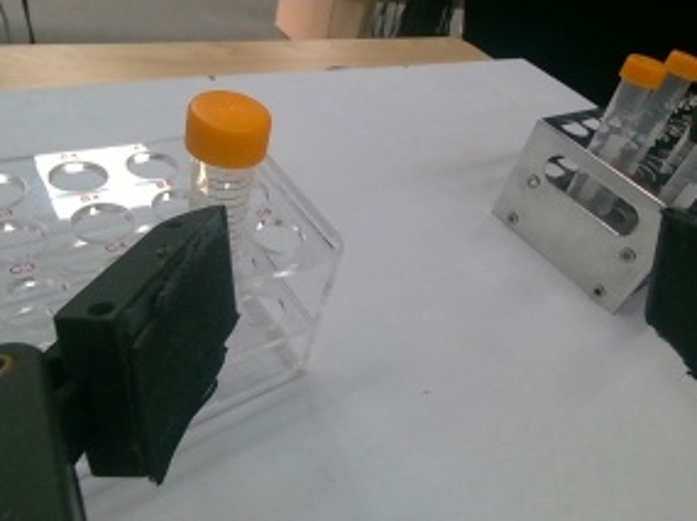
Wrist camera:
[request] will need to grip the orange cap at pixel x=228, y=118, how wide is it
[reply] 2.0 cm.
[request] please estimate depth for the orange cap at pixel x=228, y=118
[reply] 13.1 cm.
